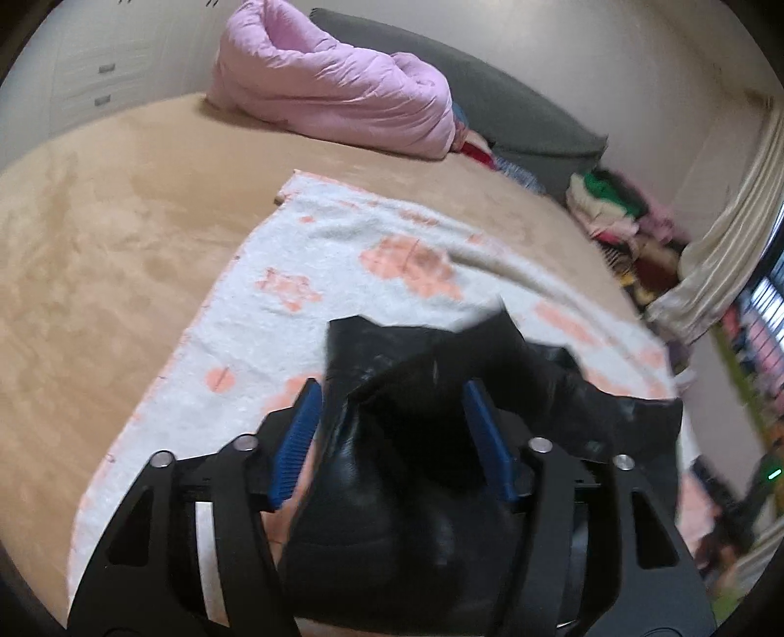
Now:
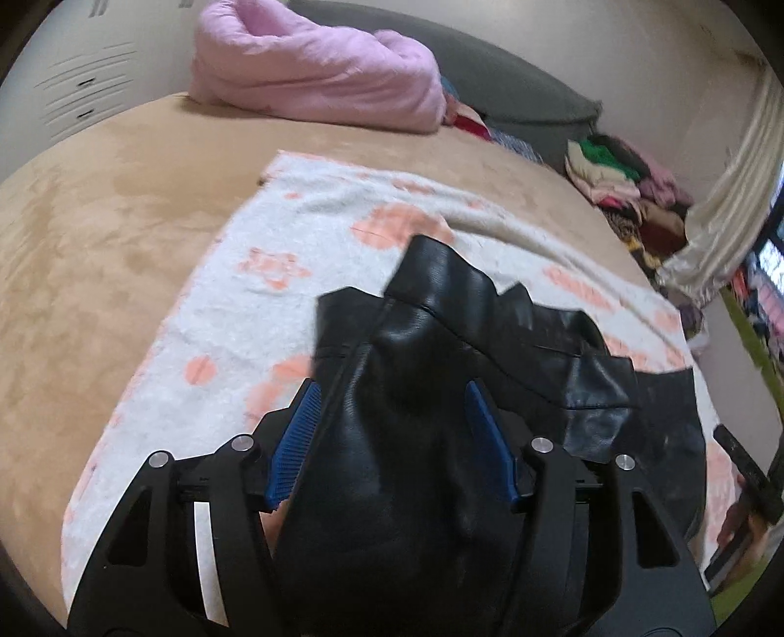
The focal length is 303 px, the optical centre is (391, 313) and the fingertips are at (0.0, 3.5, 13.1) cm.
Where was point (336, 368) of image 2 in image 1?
[344, 389]
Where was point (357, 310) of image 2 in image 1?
[365, 338]
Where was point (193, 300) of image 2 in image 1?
[213, 313]
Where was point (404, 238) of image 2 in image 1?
[407, 270]
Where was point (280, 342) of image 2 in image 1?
[294, 360]
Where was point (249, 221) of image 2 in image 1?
[265, 241]
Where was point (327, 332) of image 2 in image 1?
[337, 357]
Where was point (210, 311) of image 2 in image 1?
[230, 325]
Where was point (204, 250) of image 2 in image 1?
[224, 265]
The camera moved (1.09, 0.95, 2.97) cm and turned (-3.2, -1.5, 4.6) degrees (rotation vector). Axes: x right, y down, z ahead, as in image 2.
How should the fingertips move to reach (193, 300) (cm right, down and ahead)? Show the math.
Same point in image 1: (213, 313)
Lens distortion: too large to triangulate
Estimated depth ≈ 20.8 cm
Right of the camera ≈ -16.2 cm
Down from the camera ≈ -1.1 cm
Offset = (right, down, depth) − fingertips = (-16.2, -1.1, 20.8) − (0.0, 3.5, 13.1) = (-16.2, -4.6, 7.7) cm
Between the fingers? no
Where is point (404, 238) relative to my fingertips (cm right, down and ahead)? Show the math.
Same point in image 1: (407, 270)
Lens distortion: too large to triangulate
Estimated depth ≈ 34.6 cm
Right of the camera ≈ 1.4 cm
Down from the camera ≈ -8.7 cm
Offset = (right, down, depth) − fingertips = (1.4, -8.7, 34.6) − (0.0, 3.5, 13.1) = (1.4, -12.2, 21.5) cm
Between the fingers? no
